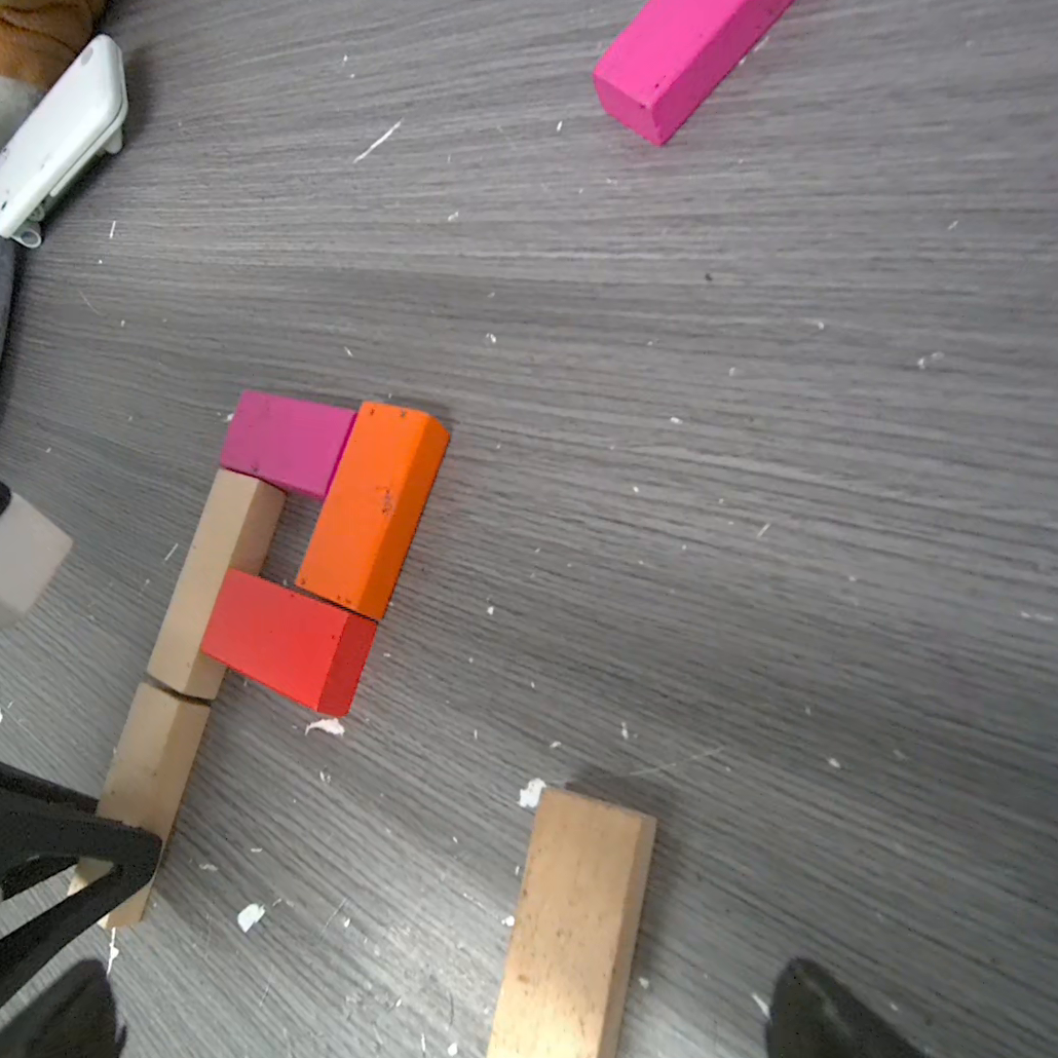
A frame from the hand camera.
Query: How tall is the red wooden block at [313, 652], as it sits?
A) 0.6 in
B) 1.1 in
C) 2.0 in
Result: A
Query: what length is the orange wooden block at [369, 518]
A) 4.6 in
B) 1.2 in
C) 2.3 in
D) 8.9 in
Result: C
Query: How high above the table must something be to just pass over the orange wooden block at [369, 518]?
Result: 0.6 in
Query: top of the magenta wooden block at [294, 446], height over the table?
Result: 0.6 in
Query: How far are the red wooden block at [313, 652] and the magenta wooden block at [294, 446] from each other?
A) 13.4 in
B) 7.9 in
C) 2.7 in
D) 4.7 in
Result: C
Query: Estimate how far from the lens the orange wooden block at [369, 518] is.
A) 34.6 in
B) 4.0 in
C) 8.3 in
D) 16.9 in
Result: C
